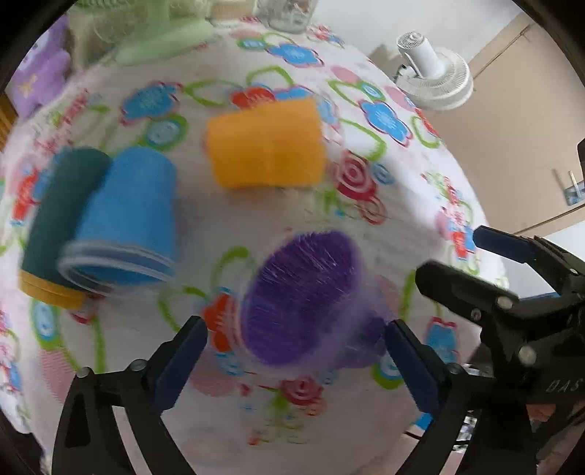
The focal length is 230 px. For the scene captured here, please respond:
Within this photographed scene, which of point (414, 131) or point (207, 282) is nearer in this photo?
point (207, 282)

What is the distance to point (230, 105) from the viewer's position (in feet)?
0.606

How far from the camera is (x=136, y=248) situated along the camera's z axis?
79 millimetres

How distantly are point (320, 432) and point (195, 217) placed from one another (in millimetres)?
195

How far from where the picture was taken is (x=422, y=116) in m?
0.283

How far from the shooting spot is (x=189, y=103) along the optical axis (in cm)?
17.4

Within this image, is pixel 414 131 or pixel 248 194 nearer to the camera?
pixel 248 194

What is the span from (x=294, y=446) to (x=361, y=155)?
10.85 inches

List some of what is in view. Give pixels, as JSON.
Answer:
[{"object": "purple cup", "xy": [303, 295]}, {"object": "dark teal cup", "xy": [55, 204]}]

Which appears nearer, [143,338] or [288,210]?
[143,338]

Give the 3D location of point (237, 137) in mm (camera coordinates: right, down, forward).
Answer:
(-34, -71, 119)

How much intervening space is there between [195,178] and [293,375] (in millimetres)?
168

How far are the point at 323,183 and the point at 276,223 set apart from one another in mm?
58

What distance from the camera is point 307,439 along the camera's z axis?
13.4 centimetres

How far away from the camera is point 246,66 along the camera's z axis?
207 millimetres

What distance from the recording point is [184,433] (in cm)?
11.3

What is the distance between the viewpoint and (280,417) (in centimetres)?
13.5

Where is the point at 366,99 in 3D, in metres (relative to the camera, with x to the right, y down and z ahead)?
(0.100, -0.213, 0.244)
